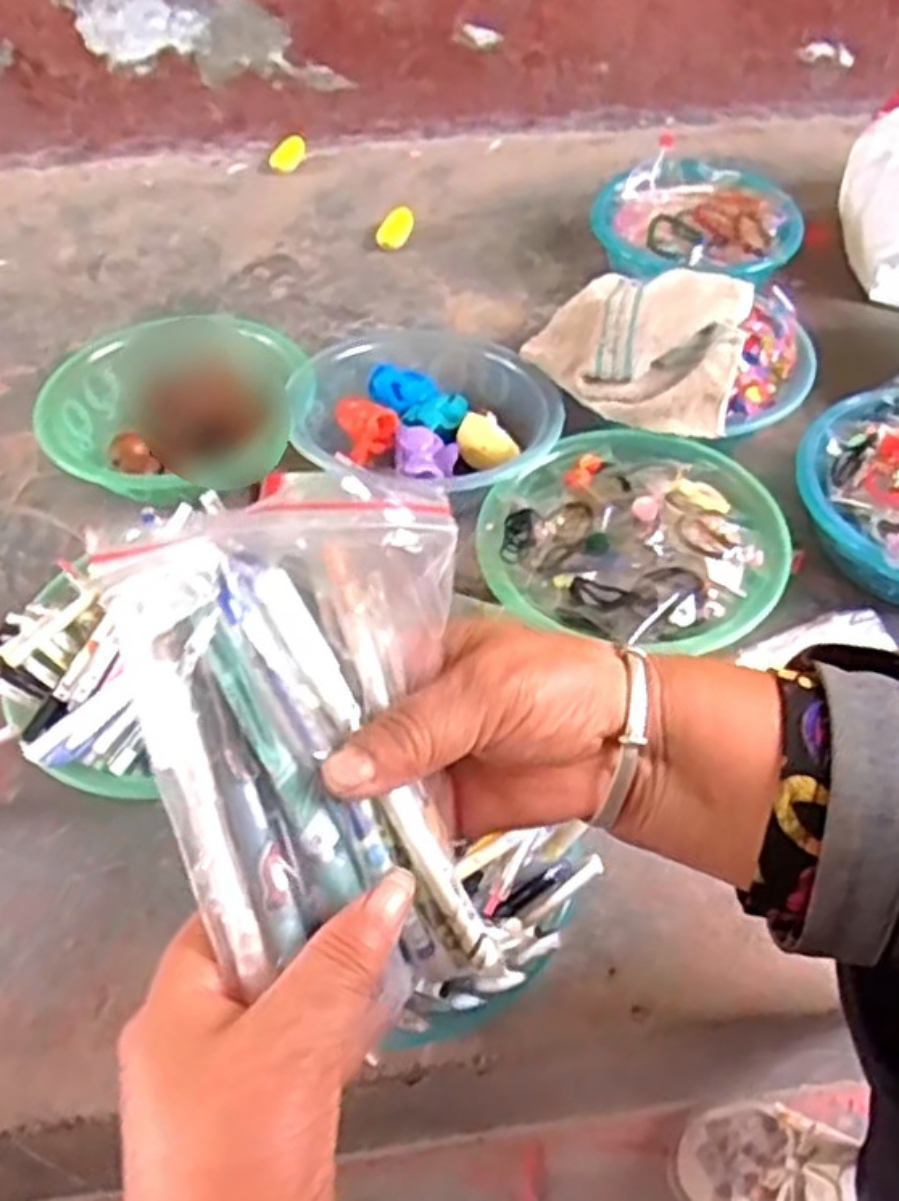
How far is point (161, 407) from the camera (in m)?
0.859
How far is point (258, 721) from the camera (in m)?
0.278
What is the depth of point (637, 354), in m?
0.861
